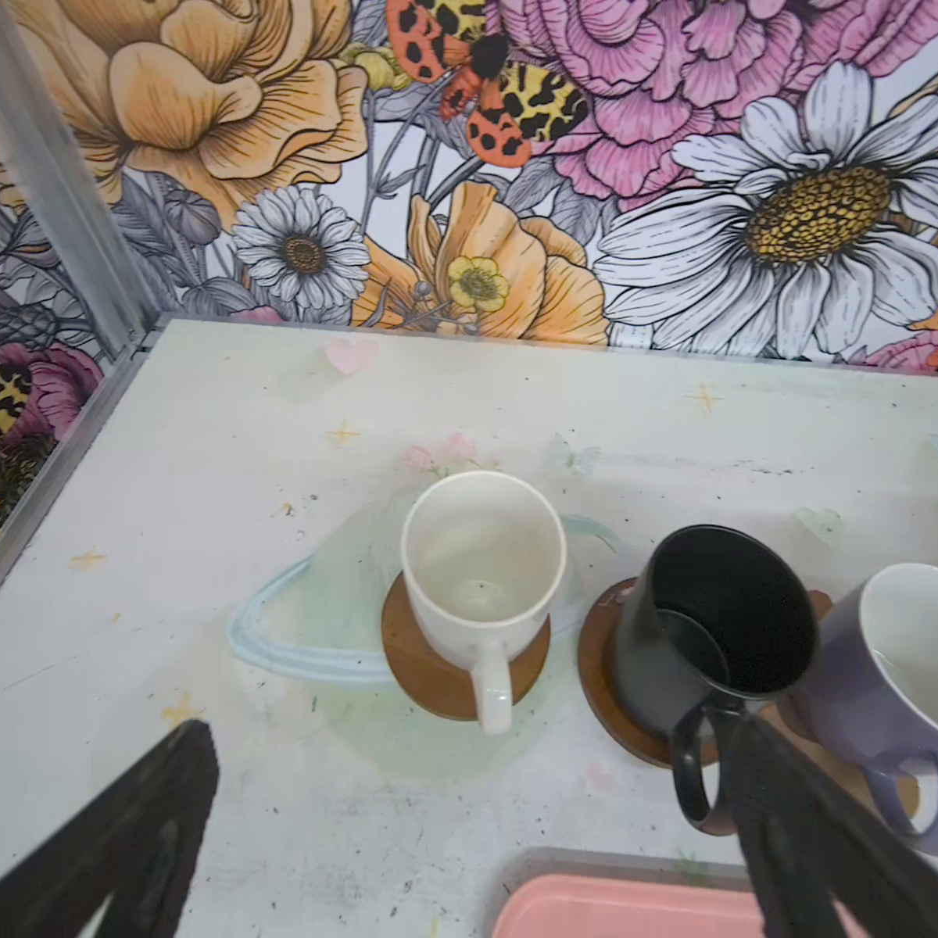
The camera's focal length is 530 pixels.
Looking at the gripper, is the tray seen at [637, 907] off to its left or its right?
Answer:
right
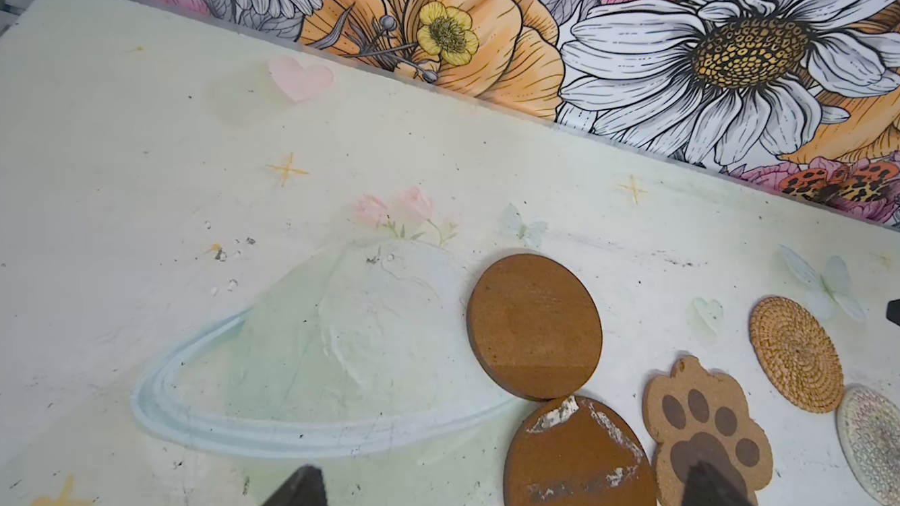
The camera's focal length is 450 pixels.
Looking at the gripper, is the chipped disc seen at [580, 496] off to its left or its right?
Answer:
right
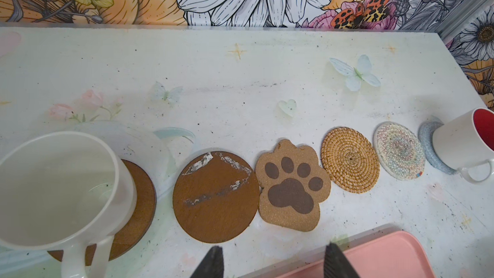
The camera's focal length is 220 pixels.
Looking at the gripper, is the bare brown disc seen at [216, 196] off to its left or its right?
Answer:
left
